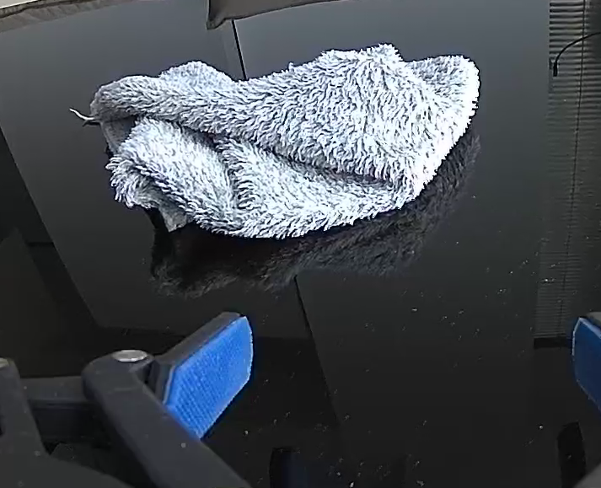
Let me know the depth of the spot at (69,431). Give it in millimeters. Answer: roughly 92 millimeters
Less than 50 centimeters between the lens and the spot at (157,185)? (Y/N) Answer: Y
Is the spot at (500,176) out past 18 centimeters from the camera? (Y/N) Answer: Y
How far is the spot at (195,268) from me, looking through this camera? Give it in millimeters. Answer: roughly 243 millimeters
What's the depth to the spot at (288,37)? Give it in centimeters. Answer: roughly 41.3 centimeters
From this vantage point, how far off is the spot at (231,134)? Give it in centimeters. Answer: roughly 25.9 centimeters
